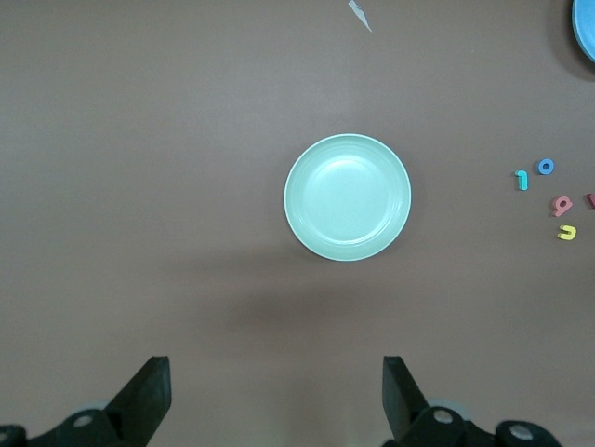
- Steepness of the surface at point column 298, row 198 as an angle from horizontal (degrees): 24 deg
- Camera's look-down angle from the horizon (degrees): 82 deg
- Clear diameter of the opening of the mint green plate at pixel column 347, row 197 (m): 0.18 m
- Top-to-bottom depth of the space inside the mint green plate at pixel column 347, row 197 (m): 0.02 m
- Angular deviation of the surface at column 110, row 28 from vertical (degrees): 90 deg
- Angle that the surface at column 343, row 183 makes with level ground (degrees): 1 deg
